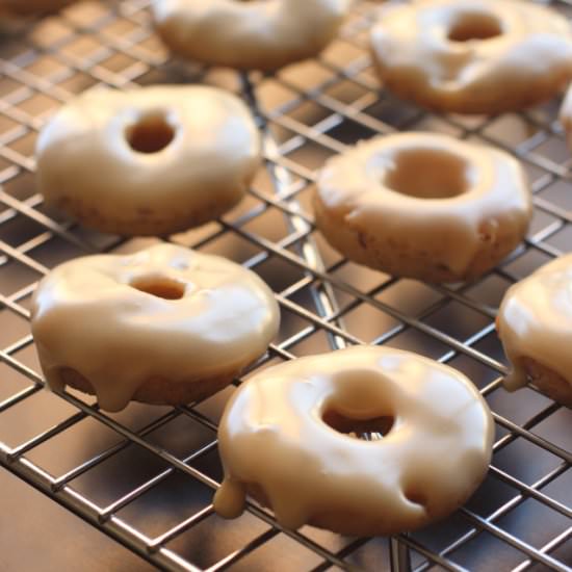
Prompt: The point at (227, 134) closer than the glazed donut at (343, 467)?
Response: No.

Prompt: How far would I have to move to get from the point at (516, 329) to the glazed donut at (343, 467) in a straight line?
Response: approx 73 millimeters

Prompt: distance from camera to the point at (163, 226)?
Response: Its depth is about 547 millimeters.

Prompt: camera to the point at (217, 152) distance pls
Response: Roughly 551 millimeters from the viewpoint.

